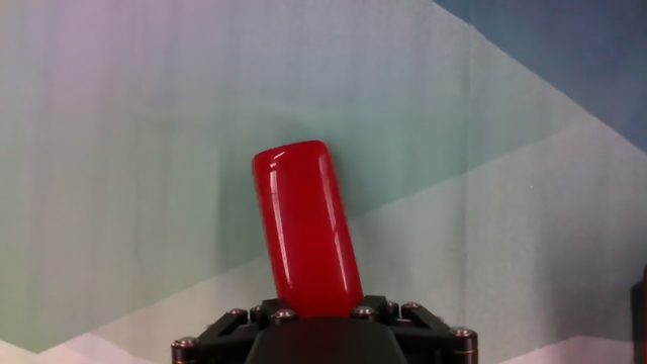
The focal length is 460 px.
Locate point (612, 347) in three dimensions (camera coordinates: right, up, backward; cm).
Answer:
(18.8, -10.5, -30.2)

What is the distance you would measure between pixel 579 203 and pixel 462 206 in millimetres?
75

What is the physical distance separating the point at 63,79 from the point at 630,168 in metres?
0.37

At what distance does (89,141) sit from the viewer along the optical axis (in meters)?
0.30

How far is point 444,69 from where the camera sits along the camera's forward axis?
0.964 ft

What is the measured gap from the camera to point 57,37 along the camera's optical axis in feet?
0.98

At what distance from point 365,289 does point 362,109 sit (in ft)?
0.39

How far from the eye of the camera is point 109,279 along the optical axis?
306 millimetres

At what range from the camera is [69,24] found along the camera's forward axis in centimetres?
29.8

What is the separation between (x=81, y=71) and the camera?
0.30 meters

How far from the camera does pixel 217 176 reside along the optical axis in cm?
30.1

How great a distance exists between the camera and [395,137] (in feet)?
0.97

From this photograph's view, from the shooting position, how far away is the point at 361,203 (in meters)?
0.30

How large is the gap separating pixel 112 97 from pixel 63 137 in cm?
4.2

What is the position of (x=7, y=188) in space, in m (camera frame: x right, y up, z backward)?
(-0.213, 0.000, -0.304)

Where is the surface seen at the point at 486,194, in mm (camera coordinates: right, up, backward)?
(104, -4, -298)

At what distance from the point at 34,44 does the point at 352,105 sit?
0.21 metres

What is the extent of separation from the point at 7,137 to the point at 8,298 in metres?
0.11
